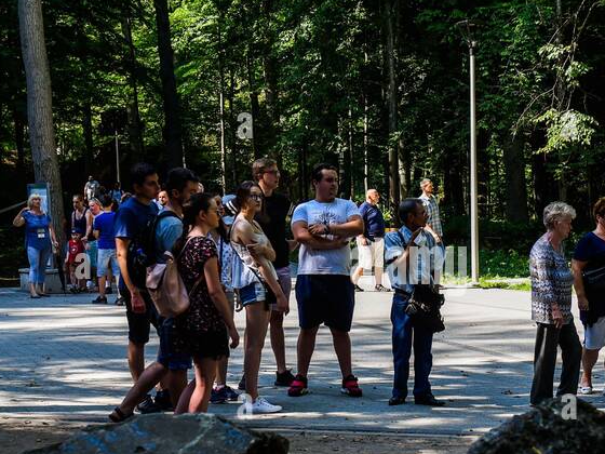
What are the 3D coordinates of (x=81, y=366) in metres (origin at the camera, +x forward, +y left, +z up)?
(13.18, 2.49, -1.59)

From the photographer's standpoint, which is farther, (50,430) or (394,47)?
(394,47)

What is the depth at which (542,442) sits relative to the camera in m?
4.65

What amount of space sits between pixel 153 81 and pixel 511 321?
2073 centimetres

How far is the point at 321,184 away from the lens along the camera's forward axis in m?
11.1

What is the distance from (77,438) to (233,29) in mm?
34674

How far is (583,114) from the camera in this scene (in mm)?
29928

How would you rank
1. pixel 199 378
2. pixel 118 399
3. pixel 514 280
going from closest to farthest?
pixel 199 378 → pixel 118 399 → pixel 514 280

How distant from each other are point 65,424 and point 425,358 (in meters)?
3.26

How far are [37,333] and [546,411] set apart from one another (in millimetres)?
12916

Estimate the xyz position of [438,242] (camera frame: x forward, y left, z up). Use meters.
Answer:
(11.09, -1.32, -0.15)

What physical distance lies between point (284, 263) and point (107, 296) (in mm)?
10356

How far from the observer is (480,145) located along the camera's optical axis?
1409 inches

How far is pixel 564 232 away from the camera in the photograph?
1011cm

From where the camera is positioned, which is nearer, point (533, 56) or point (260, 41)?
point (533, 56)

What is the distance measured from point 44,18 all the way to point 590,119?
14439 millimetres

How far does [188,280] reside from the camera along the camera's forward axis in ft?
29.2

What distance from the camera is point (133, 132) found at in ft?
147

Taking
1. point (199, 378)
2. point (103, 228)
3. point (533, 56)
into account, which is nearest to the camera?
point (199, 378)

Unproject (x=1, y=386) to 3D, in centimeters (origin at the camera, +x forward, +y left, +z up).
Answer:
(1188, 305, -163)

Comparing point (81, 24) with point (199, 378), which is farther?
point (81, 24)

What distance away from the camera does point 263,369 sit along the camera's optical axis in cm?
1314

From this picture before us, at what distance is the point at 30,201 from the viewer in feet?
79.9
